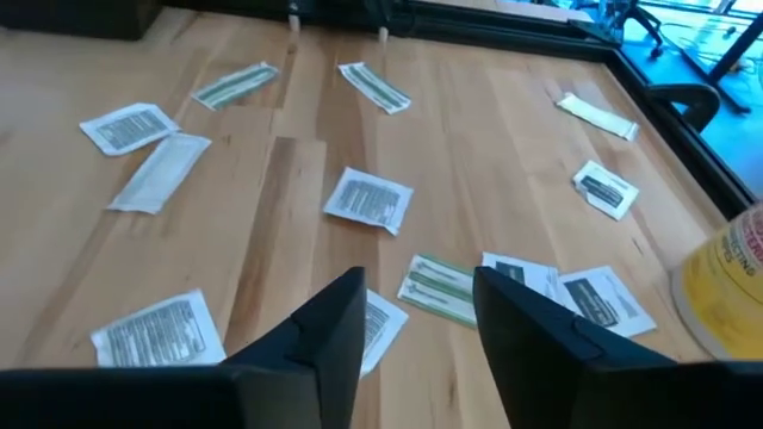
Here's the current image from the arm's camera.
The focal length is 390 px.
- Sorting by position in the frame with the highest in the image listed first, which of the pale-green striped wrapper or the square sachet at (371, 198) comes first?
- the square sachet
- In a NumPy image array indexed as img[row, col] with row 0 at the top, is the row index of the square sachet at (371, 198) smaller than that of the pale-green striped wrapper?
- yes
